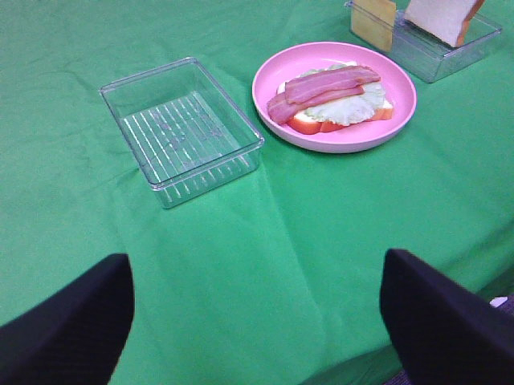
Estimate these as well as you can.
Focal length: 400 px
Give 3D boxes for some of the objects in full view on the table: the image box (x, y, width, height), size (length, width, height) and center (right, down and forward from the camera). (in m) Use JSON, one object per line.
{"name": "clear plastic tray", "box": [100, 58, 164, 151], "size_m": [0.193, 0.133, 0.049], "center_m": [-0.092, -0.081, 0.483]}

